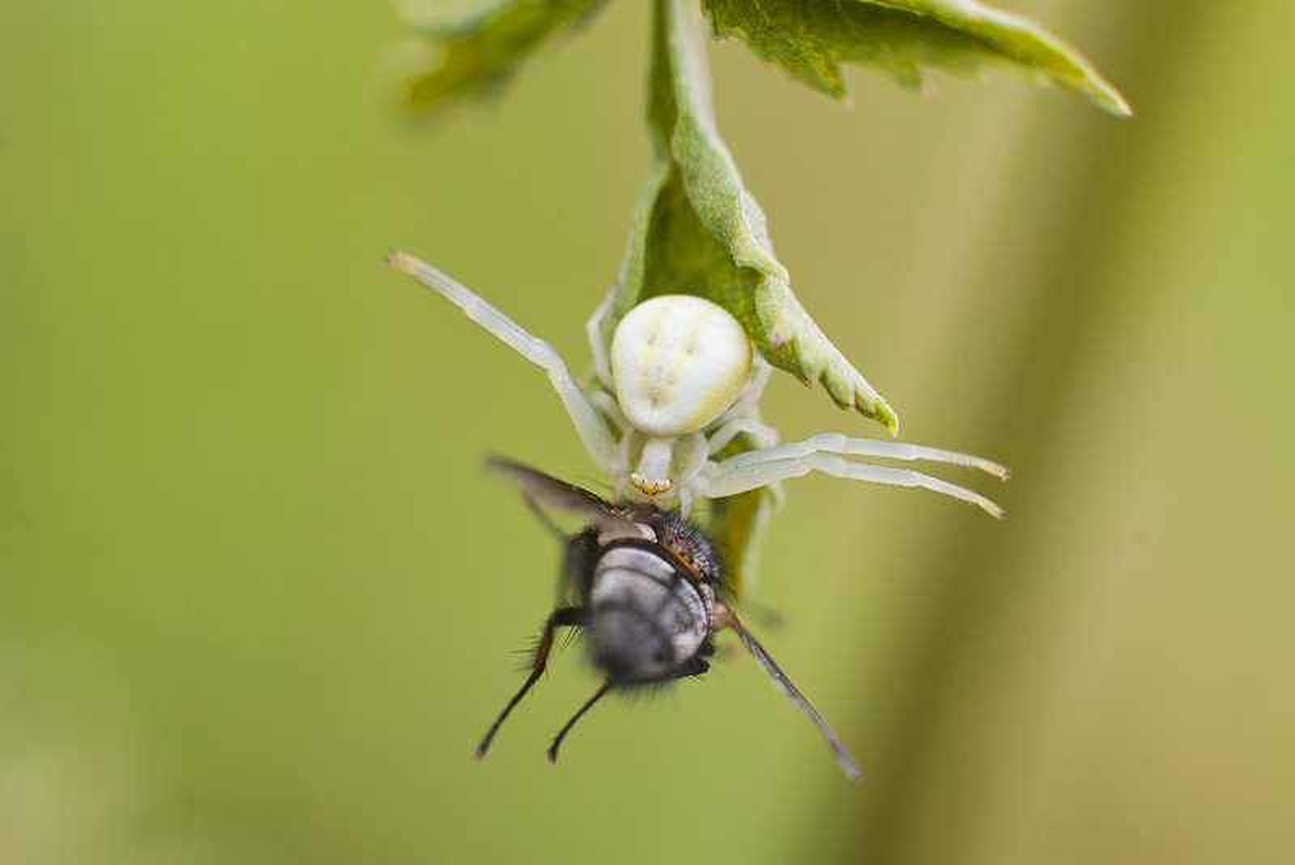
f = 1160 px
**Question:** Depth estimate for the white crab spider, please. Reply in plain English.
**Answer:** About 3.9 centimetres.

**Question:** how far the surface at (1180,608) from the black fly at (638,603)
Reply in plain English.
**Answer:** It's about 3.3 centimetres.

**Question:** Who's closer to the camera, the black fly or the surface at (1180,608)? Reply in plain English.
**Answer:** It looks like the black fly is nearer.

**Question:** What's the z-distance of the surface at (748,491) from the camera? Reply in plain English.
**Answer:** Around 4.1 centimetres.

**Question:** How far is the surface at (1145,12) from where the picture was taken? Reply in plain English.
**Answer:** Approximately 4.0 centimetres.

